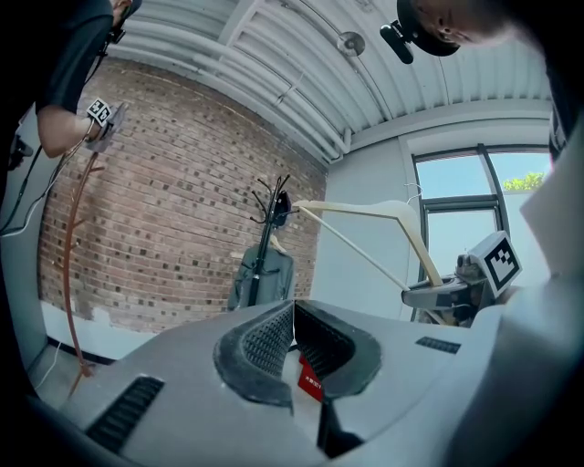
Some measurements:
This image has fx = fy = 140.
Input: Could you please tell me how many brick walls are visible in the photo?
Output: There is one brick wall visible.
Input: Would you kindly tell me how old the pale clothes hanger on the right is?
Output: I'm sorry, but I can't tell the hanger's age from the photo.
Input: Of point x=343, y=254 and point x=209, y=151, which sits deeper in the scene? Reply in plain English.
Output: Of point x=343, y=254 and point x=209, y=151, the camera is farther from point x=343, y=254.
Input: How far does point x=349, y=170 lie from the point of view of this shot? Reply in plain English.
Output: Point x=349, y=170 is at a depth of 170.2 cm.
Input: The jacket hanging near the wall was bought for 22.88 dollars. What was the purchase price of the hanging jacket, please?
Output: 22.88 dollars
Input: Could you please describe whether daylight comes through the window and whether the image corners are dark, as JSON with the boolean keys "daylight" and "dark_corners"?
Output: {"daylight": true, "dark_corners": true}
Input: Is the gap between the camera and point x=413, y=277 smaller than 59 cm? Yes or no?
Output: no
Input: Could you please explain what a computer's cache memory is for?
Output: Cache memory keeps frequently used data close to the processor so that it can be accessed more quickly.
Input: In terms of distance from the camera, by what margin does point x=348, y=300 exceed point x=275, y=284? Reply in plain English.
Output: The extra depth of point x=348, y=300 over point x=275, y=284 is 41.5 cm.
